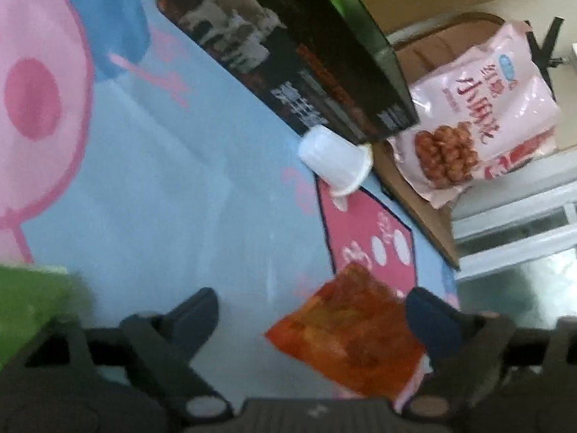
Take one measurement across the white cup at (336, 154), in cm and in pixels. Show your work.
True size: about 5.4 cm
Opposite edges: (314, 127), (361, 184)
Size in pixels = sqrt((361 - 314)^2 + (184 - 127)^2) = 74 px
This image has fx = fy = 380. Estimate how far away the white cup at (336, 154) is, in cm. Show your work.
Depth = focal length * true size / size in pixels = 380 * 5.4 / 74 = 27.7 cm
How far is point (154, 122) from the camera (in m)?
0.169
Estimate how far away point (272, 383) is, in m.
0.180
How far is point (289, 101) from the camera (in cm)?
26.2
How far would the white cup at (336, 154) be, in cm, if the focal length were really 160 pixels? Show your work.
Depth = focal length * true size / size in pixels = 160 * 5.4 / 74 = 11.7 cm
